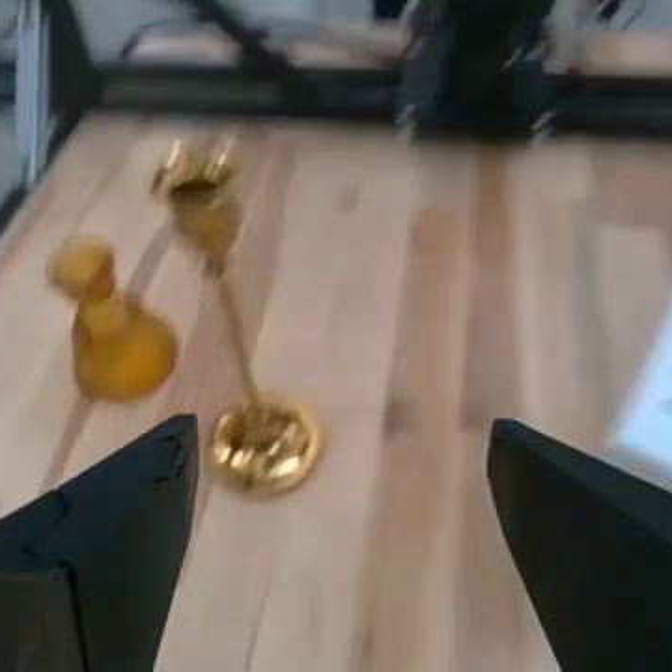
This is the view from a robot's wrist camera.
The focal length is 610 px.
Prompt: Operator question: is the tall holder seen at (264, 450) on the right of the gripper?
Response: No

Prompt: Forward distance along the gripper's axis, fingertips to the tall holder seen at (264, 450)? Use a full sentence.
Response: Only counting the approach direction, the tall holder seen at (264, 450) is forward of the fingertip plane by 8.0in.

